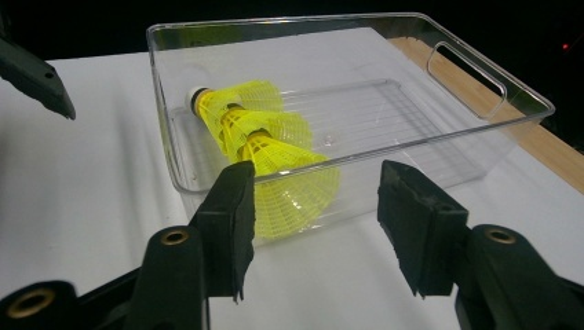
Operator: Please report the distance between the lens and the surface at (325, 241).
Robot: The distance from the camera to the surface at (325, 241) is 20.6 cm.
Operator: In the actual world, the surface at (306, 272) is how far from the surface at (53, 72)?
Robot: The surface at (306, 272) and the surface at (53, 72) are 17.3 cm apart.
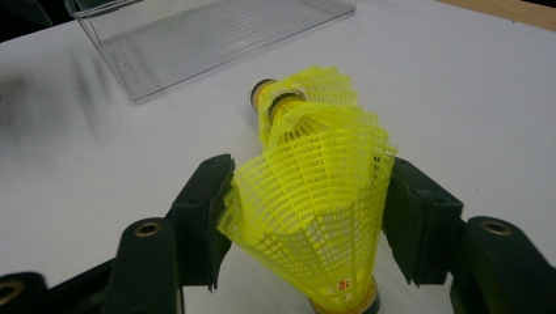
Operator: Please report the distance between the lens and the surface at (151, 149).
Robot: The distance from the camera to the surface at (151, 149) is 20.9 cm.
Operator: In the actual world, the surface at (472, 295) is how far from the surface at (412, 43)?
Robot: The surface at (472, 295) and the surface at (412, 43) are 25.3 cm apart.
